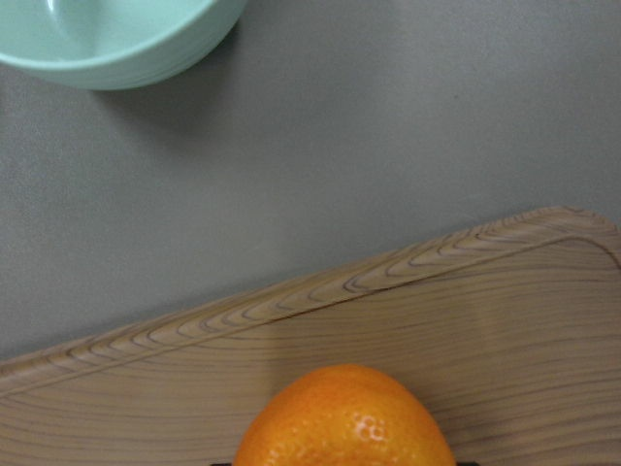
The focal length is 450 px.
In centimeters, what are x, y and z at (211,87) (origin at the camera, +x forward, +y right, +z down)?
(21.2, -4.7, -6.9)

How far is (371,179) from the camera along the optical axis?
0.199m

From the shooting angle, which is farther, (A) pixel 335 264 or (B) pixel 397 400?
(A) pixel 335 264

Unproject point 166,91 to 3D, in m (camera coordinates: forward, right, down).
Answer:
(0.213, -0.068, -0.068)

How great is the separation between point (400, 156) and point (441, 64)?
4.7cm

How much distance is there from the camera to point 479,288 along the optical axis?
0.585ft

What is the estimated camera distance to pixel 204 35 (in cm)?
16.8

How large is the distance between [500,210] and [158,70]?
0.490ft

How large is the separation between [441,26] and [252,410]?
0.187 meters

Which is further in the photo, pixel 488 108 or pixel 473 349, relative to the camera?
pixel 488 108

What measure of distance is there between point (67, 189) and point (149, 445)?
0.119 m

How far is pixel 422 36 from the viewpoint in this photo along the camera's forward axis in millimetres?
208

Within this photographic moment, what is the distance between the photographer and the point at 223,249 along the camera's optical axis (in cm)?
19.8

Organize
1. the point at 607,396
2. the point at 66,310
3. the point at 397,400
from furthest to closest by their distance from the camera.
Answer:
the point at 66,310 > the point at 607,396 > the point at 397,400

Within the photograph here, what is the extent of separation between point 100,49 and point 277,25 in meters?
0.084

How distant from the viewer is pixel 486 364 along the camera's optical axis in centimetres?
17.3

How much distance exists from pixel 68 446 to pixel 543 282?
0.198 meters

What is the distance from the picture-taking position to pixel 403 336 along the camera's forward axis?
0.580 feet

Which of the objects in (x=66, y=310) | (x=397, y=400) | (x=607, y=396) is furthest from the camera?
(x=66, y=310)

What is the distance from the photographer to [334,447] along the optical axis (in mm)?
125

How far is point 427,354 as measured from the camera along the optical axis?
0.175m

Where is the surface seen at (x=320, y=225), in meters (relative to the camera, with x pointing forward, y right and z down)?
(0.197, 0.004, -0.004)
